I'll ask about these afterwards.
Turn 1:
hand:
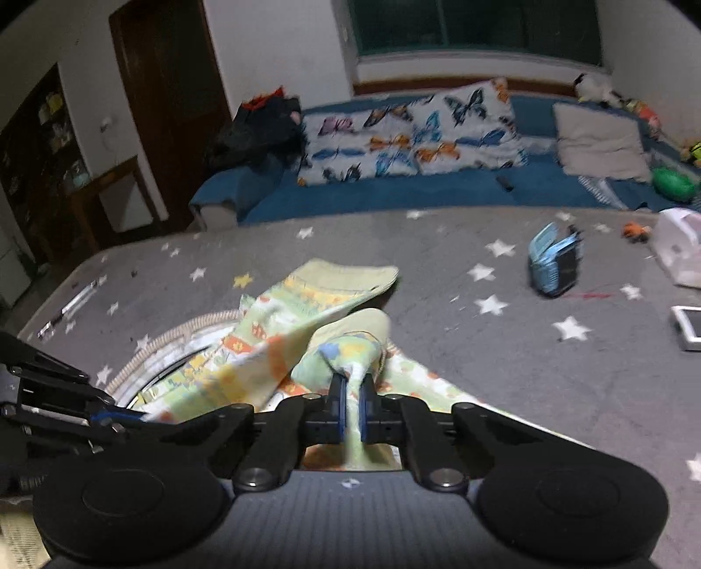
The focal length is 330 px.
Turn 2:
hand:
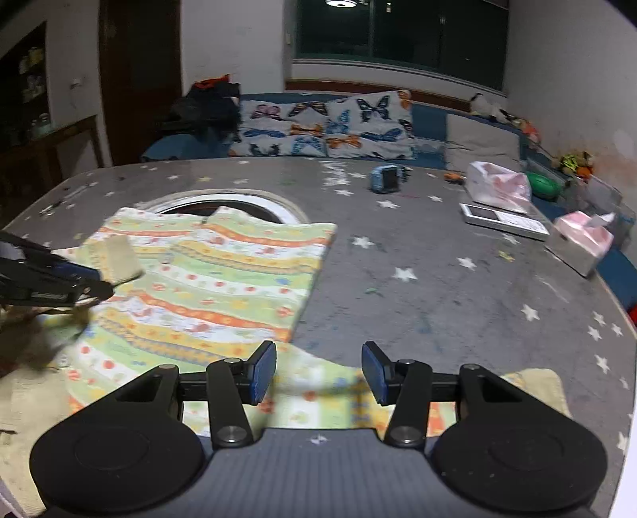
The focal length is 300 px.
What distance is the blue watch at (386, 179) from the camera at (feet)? Approximately 1.5 feet
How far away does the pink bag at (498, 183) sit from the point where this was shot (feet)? Approximately 1.4 feet
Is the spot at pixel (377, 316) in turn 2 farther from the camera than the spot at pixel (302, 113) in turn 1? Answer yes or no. No
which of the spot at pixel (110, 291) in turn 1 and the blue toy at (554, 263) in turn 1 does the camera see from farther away The spot at pixel (110, 291) in turn 1
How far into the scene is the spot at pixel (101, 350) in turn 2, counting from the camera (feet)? Approximately 0.6 feet
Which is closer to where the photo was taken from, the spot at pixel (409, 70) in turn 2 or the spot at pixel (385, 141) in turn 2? The spot at pixel (385, 141) in turn 2
